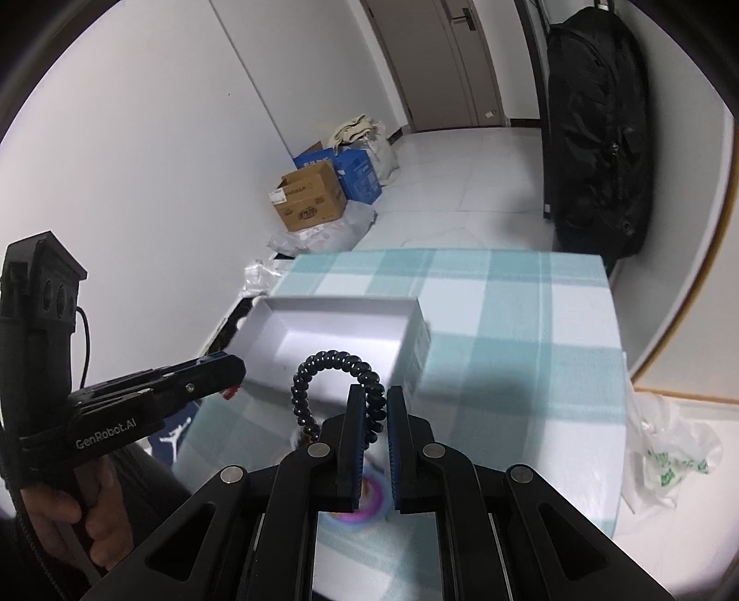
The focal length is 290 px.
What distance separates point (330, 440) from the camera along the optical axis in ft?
0.279

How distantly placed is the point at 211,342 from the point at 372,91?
2.067 m

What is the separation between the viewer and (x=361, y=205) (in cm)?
122.1

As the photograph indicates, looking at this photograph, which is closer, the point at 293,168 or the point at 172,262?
the point at 172,262

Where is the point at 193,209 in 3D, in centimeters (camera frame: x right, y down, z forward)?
(-67.9, -41.1, 83.9)

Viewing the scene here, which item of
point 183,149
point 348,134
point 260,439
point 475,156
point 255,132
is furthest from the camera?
point 475,156

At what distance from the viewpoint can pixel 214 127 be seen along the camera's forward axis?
0.803m

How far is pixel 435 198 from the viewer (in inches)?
49.41

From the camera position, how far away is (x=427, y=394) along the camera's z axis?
233 mm

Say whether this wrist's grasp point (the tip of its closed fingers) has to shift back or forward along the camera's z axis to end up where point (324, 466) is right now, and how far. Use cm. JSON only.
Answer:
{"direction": "back", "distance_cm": 5.9}

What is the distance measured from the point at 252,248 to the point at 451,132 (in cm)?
182.3

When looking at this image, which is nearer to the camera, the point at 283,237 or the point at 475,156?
the point at 283,237

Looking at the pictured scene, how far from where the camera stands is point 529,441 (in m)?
0.176

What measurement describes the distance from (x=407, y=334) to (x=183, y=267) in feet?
3.276

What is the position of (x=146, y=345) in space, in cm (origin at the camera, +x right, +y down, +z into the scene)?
(-80.6, 8.6, 75.7)

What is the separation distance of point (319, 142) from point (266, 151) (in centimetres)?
40.4

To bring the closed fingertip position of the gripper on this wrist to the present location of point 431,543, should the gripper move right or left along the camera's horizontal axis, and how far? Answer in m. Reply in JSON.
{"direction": "right", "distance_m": 0.038}

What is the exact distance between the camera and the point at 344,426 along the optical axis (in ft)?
0.289

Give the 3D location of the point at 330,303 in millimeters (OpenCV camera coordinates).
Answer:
(-43, -16, 266)

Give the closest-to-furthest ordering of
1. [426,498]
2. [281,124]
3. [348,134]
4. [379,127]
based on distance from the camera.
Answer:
1. [426,498]
2. [281,124]
3. [348,134]
4. [379,127]

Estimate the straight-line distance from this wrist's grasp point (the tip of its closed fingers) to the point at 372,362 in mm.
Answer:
142

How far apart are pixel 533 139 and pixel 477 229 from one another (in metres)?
1.238

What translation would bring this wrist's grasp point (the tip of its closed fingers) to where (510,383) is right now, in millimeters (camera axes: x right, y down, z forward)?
(109, 15, 83)

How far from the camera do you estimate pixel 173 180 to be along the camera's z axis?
2.417ft

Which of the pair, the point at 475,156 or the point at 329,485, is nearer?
the point at 329,485

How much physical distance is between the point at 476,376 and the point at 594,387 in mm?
106

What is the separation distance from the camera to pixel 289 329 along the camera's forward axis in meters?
0.333
